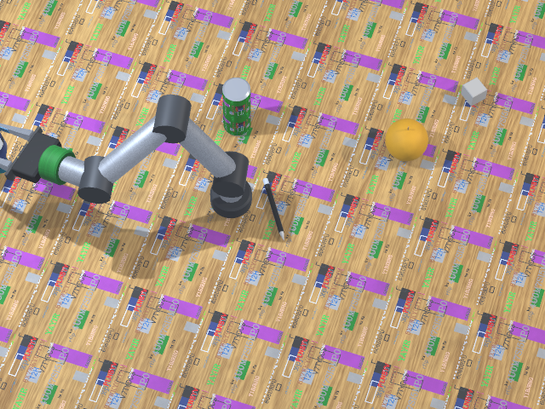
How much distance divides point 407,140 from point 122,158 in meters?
0.566

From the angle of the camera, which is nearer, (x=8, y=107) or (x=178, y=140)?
(x=178, y=140)

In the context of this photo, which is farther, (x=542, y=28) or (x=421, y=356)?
(x=542, y=28)

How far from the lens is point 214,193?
343.6 cm

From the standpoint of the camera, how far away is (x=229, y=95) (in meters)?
3.424

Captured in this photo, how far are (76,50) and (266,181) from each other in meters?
0.484

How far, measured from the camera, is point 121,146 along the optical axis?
3240mm

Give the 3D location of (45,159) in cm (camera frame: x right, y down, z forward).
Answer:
(-40.7, -8.0, 328.3)

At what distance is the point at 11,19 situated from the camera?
3665mm

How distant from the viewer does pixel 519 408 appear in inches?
128.74

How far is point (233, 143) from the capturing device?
11.581 ft

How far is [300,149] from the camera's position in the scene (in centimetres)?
352.5

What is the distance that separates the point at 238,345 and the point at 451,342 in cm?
38.8

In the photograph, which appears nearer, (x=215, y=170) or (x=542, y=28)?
(x=215, y=170)

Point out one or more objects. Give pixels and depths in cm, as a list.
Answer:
- block [473,91]: 355.0 cm
- can [236,106]: 343.8 cm

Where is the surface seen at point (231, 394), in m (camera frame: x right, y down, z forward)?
(-0.074, 0.341, 3.278)

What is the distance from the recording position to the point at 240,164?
336.2 cm

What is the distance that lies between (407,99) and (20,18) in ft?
2.601
